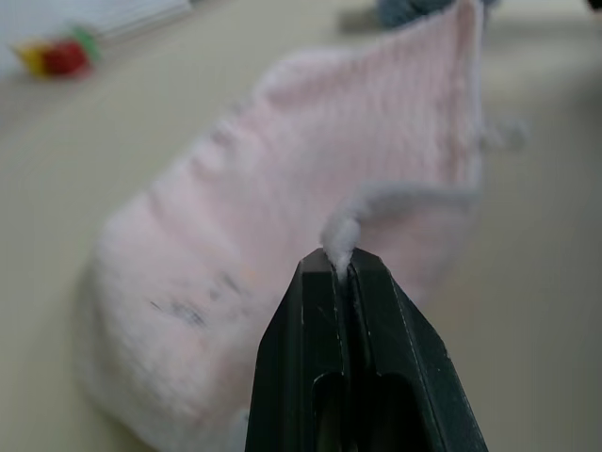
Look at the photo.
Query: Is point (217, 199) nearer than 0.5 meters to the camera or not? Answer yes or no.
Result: Yes
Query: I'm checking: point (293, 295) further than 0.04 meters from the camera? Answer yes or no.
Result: Yes
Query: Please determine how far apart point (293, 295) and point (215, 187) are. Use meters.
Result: 0.164
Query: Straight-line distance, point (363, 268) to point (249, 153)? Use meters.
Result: 0.182
